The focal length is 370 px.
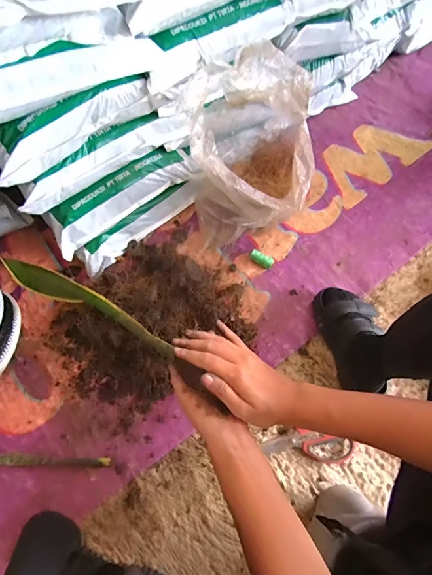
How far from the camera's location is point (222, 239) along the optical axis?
850 millimetres

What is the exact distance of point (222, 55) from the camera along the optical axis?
682 millimetres

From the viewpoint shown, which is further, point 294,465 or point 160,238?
point 160,238

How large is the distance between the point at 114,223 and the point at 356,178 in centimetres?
59.3

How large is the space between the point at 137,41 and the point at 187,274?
0.417m

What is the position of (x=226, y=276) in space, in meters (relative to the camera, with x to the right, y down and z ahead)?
(0.022, -0.025, 0.804)

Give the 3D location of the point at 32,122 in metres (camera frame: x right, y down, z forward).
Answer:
(-0.290, -0.261, 0.583)

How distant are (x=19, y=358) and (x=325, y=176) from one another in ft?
2.656

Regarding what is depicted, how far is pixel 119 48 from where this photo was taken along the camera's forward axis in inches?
22.73

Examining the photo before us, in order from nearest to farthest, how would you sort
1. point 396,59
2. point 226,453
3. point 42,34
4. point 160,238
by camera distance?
point 226,453 < point 42,34 < point 160,238 < point 396,59

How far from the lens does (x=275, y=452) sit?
655 mm

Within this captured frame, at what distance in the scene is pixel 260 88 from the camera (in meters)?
0.613

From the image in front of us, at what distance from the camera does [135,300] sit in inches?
28.81

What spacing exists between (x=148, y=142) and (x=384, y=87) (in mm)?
754

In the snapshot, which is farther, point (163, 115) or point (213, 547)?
point (163, 115)

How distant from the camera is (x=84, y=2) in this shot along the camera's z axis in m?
0.486

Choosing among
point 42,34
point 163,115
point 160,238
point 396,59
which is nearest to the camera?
point 42,34

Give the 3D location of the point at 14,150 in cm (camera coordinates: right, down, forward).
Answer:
(-32.2, -21.9, 58.9)

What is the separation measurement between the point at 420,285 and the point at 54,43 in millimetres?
802

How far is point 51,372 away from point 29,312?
0.140m

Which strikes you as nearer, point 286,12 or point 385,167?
point 286,12

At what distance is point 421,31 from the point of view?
1.049m

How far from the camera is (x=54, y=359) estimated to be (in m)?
0.723
